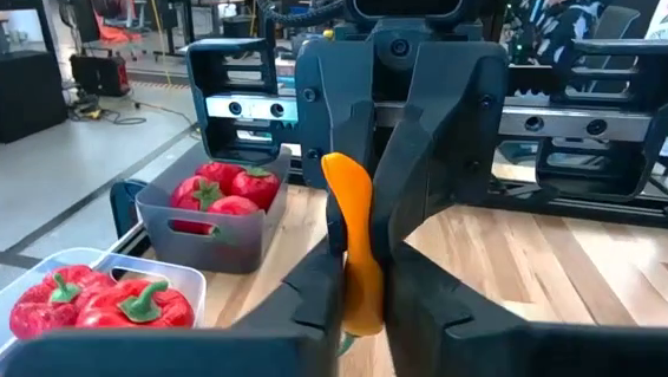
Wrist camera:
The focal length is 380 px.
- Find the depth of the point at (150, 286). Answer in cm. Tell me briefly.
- Looks like 27.0 centimetres.
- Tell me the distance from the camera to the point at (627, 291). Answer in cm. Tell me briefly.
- 43.5 centimetres or so.
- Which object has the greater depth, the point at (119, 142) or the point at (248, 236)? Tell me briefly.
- My answer is the point at (119, 142).
